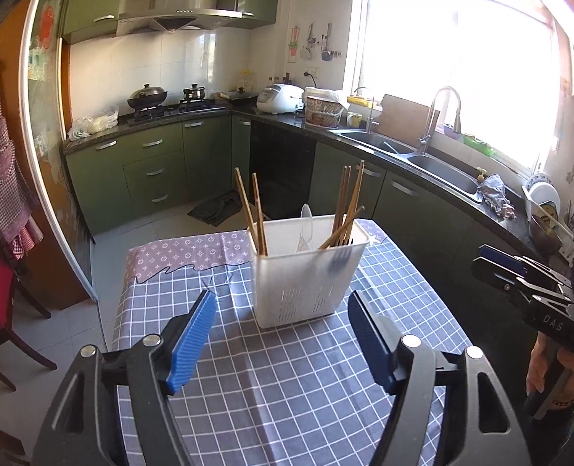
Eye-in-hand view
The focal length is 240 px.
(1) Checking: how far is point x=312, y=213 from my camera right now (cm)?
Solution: 132.5 centimeters
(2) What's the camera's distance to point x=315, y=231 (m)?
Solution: 0.310 meters
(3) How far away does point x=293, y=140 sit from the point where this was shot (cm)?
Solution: 121.8 centimeters
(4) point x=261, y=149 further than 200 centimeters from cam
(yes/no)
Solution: no
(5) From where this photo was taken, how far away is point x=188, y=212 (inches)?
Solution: 71.4 inches
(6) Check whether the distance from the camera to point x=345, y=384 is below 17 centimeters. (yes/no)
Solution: no
